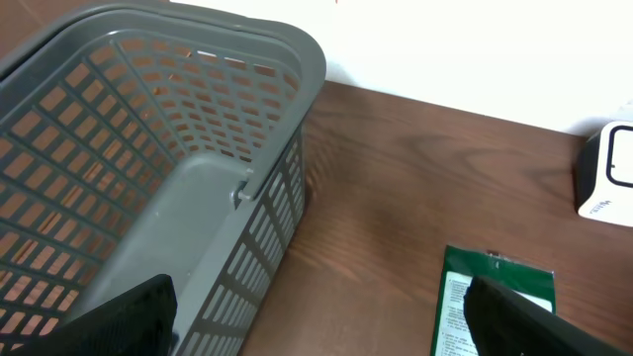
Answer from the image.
I want to know the distance between the gripper fingertips and the basket at (247,59).
[a] 2.6 inches
[b] 5.4 inches
[c] 11.2 inches
[d] 1.3 inches
c
